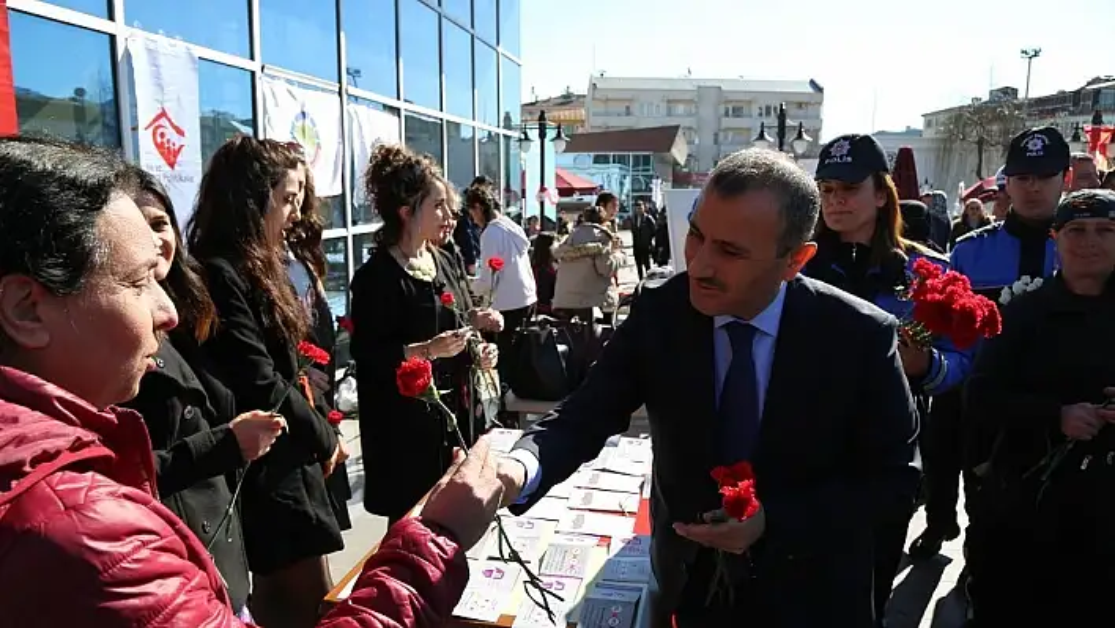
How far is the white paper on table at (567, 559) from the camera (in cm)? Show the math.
Endpoints: (538, 573), (597, 541)
Real span ≈ 20.0 cm
Span in the image = sqrt((597 - 538)^2 + (573 - 541)^2) = 67 px
Focal length ≈ 780 px
Distance = focal length * real span / span in the image = 780 * 20.0 / 67 = 232.8 cm
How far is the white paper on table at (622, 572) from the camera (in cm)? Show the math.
Endpoints: (602, 569), (651, 571)
Real span ≈ 14.0 cm
Span in the image = sqrt((651 - 602)^2 + (571 - 569)^2) = 49 px
Distance = focal length * real span / span in the image = 780 * 14.0 / 49 = 222.9 cm
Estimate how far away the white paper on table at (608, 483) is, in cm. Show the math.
Endpoints: (572, 477), (641, 484)
Real span ≈ 25.8 cm
Span in the image = sqrt((641 - 572)^2 + (484 - 477)^2) = 69 px
Distance = focal length * real span / span in the image = 780 * 25.8 / 69 = 291.7 cm
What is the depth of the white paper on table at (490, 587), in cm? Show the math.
Endpoints: (497, 561), (478, 620)
Real span ≈ 17.3 cm
Span in the image = sqrt((497 - 478)^2 + (620 - 561)^2) = 62 px
Distance = focal length * real span / span in the image = 780 * 17.3 / 62 = 217.6 cm
